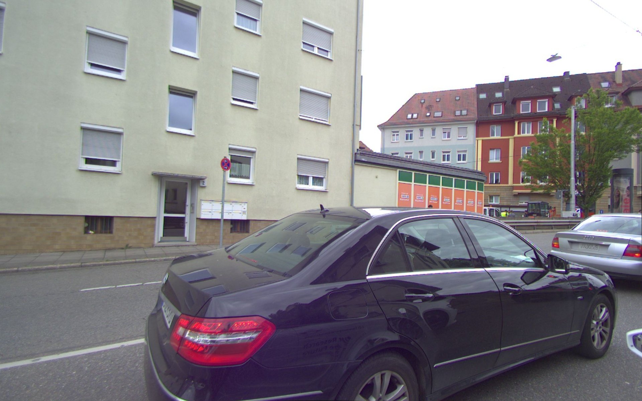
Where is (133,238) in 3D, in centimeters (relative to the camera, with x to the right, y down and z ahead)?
(-626, 114, 1086)

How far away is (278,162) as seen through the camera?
13.6m

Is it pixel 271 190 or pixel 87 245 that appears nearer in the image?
pixel 87 245

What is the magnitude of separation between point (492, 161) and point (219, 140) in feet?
148

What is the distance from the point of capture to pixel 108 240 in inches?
412

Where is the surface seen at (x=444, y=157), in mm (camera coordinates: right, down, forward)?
(18431, -6705, 50078)

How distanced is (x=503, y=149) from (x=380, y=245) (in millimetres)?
50731

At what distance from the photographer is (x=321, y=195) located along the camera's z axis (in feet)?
48.7

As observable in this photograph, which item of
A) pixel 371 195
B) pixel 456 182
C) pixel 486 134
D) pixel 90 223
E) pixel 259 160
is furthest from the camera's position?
pixel 486 134

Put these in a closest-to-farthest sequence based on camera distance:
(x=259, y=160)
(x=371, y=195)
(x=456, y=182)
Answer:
(x=259, y=160) → (x=371, y=195) → (x=456, y=182)

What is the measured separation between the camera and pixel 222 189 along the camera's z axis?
489 inches

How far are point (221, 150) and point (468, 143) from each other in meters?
44.7

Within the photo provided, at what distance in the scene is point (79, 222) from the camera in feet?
33.1

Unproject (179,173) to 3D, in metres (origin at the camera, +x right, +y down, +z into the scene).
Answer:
(-4.91, -0.97, 11.25)

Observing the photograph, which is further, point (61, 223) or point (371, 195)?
point (371, 195)

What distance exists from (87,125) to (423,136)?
156 feet

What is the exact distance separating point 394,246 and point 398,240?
3.0 inches

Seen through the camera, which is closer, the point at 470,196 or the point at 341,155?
the point at 341,155

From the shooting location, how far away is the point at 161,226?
12.9 meters

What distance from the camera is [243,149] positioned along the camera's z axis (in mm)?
12976

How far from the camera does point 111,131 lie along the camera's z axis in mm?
10596

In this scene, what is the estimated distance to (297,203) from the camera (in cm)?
1417

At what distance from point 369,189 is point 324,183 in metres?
2.67
